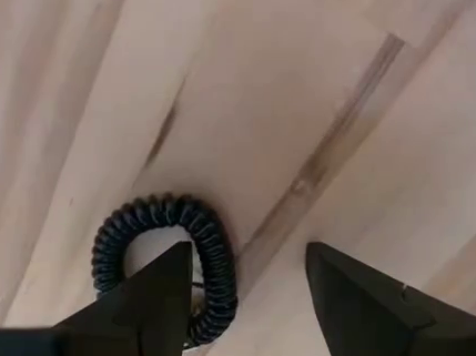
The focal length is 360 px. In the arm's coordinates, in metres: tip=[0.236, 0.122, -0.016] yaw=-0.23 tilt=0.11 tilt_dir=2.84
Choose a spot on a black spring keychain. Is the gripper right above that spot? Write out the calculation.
Black spring keychain: pixel (153, 205)
Spot straight below the gripper: (254, 255)
Gap right in the image ~ -0.030 m
Gap up in the image ~ 0.018 m
Image right, in the arm's axes = (cos(yaw), sin(yaw)) = (cos(-0.23), sin(-0.23)) = (0.974, -0.228)
Image up, in the arm's axes = (-sin(yaw), cos(yaw)) = (0.228, 0.974)
Move = gap right * image right + gap up * image up = -0.030 * (0.974, -0.228) + 0.018 * (0.228, 0.974) = (-0.025, 0.024) m
Target = tip + move = (0.236, 0.122) + (-0.025, 0.024) = (0.211, 0.146) m
Distance to move = sqrt((-0.025)**2 + 0.024**2) = 0.035 m
Lined up (within 0.02 m)? 0.035 >= 0.02, so no
